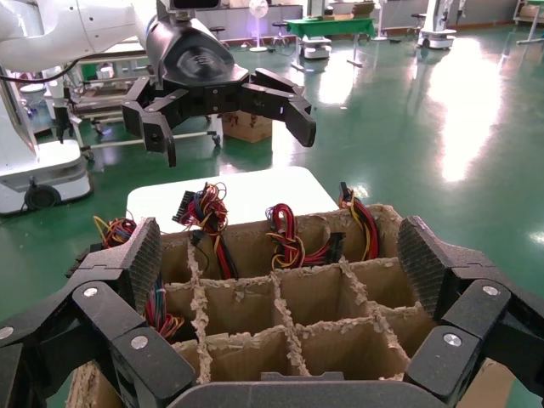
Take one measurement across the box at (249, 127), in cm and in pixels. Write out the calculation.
Physical span ≈ 47.4 cm
Edge pixels: (223, 121), (272, 133)
Apparent span = sqrt((272 - 223)^2 + (133 - 121)^2) = 50 px
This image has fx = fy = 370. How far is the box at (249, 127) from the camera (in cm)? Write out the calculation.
Depth = focal length * physical span / apparent span = 370 * 47.4 / 50 = 350.8 cm
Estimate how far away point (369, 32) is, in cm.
572.4
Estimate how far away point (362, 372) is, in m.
0.417
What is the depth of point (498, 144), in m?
3.286
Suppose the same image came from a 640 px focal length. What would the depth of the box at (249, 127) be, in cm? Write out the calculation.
Depth = focal length * physical span / apparent span = 640 * 47.4 / 50 = 606.7 cm
